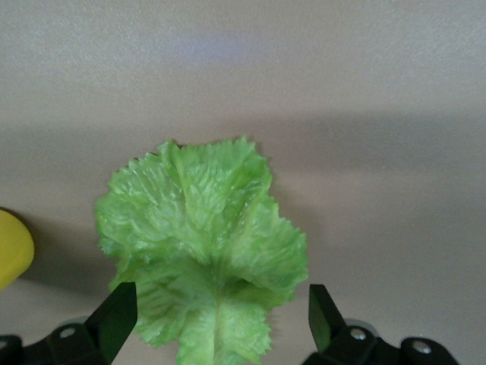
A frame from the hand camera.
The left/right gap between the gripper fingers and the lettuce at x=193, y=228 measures 1.7 cm left.
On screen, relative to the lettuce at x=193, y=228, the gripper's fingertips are lower.
